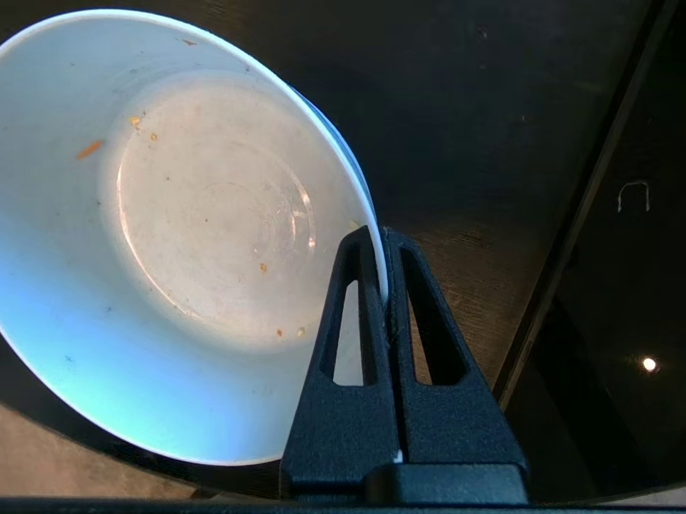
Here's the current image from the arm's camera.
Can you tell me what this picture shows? A black two-fingered gripper pinches the rim of a round white container with small orange and yellow bits inside, against a dark surface.
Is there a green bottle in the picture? No, there is no green bottle in view.
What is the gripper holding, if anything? The rim of a white bowl or cup
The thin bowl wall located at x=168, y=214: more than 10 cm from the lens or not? Yes
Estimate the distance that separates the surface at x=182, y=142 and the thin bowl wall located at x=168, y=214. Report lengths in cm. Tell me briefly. Roughly 2.8 cm.
